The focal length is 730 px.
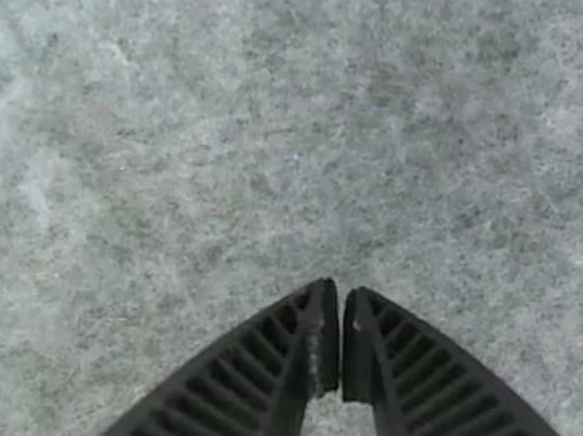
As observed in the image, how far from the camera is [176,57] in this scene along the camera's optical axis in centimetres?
17.4

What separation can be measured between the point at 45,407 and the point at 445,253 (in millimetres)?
99

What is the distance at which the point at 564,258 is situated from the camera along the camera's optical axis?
16.6 centimetres

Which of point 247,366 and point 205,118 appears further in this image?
point 205,118

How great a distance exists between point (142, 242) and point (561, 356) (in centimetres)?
10.2

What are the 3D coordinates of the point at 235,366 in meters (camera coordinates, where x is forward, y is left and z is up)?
(0.109, 0.008, -0.022)

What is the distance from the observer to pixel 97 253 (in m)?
0.177

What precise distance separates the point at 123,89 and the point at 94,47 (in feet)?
0.039

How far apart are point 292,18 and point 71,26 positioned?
51 mm

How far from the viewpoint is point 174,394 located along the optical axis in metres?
0.100

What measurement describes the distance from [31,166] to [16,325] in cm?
3.7

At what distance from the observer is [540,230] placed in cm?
16.7

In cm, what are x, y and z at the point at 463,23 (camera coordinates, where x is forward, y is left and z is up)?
(16.7, -4.0, 4.6)

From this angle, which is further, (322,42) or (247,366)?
(322,42)

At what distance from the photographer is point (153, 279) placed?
177mm

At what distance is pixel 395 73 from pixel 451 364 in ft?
0.278

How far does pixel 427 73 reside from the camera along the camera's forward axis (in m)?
0.169

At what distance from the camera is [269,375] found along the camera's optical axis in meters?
0.106

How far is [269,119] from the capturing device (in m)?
0.173

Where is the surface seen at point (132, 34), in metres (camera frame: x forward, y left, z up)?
(0.175, 0.037, 0.043)

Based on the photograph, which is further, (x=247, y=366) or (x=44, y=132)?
(x=44, y=132)
